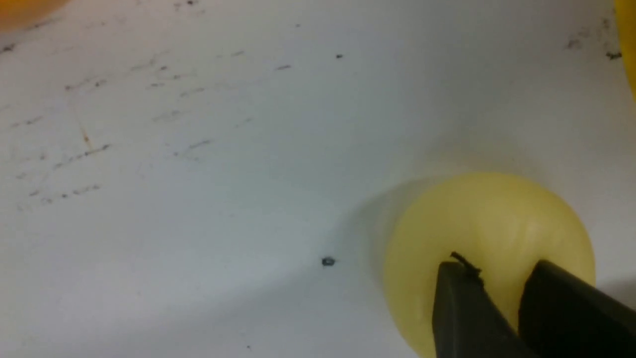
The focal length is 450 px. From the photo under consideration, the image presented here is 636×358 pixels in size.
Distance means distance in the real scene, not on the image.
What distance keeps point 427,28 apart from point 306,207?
6.2cm

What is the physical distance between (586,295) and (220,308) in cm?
10.2

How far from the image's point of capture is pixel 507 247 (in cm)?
11.2

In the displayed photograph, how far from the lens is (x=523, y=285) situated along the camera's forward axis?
11.1 cm

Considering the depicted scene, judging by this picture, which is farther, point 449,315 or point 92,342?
point 92,342

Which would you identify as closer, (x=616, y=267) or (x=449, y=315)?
(x=449, y=315)

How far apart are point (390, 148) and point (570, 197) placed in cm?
5.9

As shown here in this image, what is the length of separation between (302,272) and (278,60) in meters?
0.065

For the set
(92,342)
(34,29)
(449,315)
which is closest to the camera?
(449,315)

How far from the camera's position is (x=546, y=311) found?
10.1 cm

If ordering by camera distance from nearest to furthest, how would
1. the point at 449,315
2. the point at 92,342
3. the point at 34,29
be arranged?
the point at 449,315, the point at 34,29, the point at 92,342

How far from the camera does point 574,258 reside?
0.375 feet

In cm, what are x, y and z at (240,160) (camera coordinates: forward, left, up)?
(13.3, 2.4, 0.7)

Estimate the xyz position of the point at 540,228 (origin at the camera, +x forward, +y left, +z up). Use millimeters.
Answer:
(113, -55, -11)

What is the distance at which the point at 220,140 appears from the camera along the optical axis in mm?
131

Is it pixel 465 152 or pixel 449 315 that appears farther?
pixel 465 152

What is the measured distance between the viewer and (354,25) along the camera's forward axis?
0.125m

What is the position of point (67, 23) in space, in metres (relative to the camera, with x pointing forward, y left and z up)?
(0.122, 0.069, 0.044)

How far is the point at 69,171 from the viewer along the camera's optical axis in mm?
131

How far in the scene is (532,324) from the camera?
0.107 m

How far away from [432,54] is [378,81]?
0.055 ft

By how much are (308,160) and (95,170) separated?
62mm

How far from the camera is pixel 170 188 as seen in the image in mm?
134
